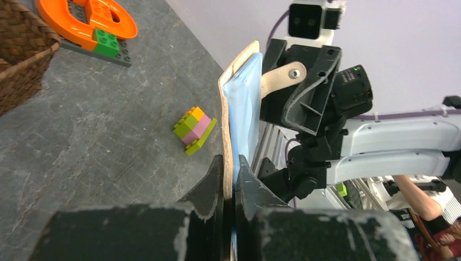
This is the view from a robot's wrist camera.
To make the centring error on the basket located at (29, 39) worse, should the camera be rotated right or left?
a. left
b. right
b.
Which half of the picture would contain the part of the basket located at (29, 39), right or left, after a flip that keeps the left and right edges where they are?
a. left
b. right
a.
